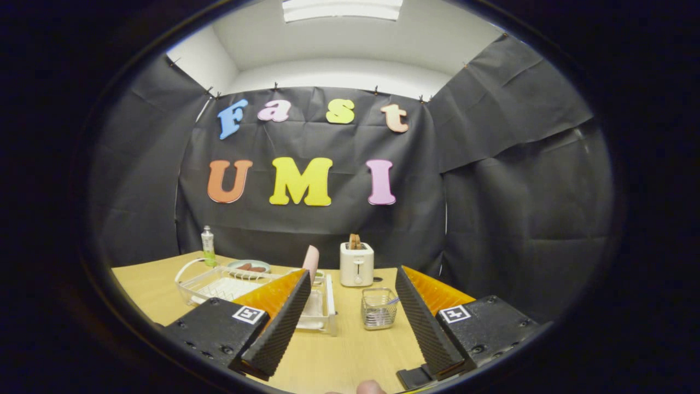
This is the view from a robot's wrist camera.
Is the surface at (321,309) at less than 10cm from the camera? no
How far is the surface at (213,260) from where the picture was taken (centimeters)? Looks like 56.1cm.
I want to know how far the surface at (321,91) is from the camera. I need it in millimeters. It's about 1029mm away.
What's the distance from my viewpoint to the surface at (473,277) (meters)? It's about 0.657m away.
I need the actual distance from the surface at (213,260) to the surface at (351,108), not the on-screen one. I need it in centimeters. 130.6cm or so.
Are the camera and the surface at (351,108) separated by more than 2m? no
